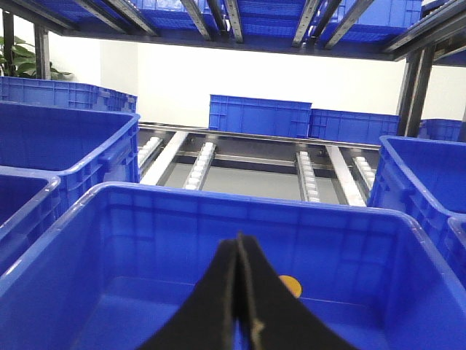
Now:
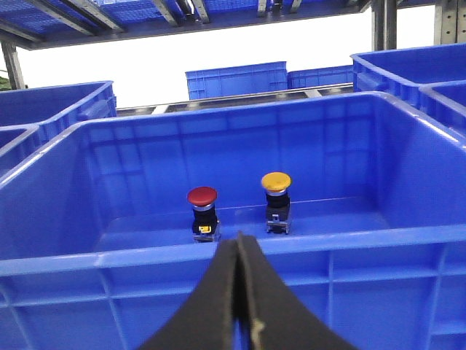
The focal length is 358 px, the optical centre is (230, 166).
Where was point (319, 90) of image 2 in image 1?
[340, 147]
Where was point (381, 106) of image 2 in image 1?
[407, 233]
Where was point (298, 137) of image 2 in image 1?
[316, 240]
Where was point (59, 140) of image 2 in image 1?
[77, 209]
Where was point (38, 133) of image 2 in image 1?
[58, 187]
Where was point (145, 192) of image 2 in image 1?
[152, 258]
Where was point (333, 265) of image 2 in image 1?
out of view
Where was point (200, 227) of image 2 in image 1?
hidden
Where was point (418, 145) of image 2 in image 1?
[439, 303]
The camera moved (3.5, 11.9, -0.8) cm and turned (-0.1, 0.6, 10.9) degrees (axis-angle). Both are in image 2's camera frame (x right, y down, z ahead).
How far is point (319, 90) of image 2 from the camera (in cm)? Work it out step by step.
In image 1: (340, 147)
Lens distortion: small
With the camera's turn undone = (340, 147) rotated by (0.1, -0.6, -10.9) degrees = (330, 126)
Disparity in y = 126 - 90 = 36 px
Pixels from centre = 126 - 166 = -40 px
Depth = (focal length * move down - pixels from centre * move ahead) / disparity = (358 * 11.9 - (-40) * (-0.8)) / 36 = (4260.2 - 32) / 36 = 4228.2 / 36 = 117.4 cm
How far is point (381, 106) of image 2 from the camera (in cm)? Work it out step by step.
In image 1: (407, 233)
Lens distortion: small
With the camera's turn undone = (407, 233) rotated by (0.1, -0.6, -10.9) degrees = (412, 198)
Disparity in y = 198 - 106 = 92 px
Pixels from centre = 198 - 166 = 32 px
Depth = (focal length * move down - pixels from centre * move ahead) / disparity = (358 * 11.9 - 32 * (-0.8)) / 92 = (4260.2 - (-25.6)) / 92 = 4285.8 / 92 = 46.6 cm
